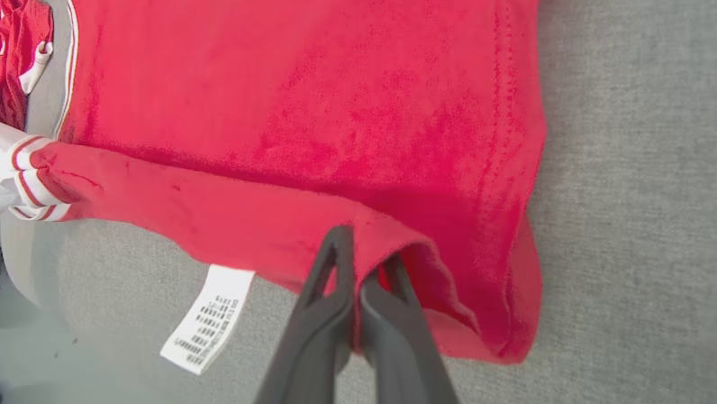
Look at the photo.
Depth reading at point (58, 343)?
51.1 inches
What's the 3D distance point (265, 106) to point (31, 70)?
15.9 inches
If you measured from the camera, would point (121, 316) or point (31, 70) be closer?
point (121, 316)
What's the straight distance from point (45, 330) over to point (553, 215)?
64.4 inches
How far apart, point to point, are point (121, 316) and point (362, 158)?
9.4 inches
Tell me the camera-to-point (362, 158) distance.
6.8 inches
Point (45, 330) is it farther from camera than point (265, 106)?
yes
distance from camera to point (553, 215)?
5.4 inches
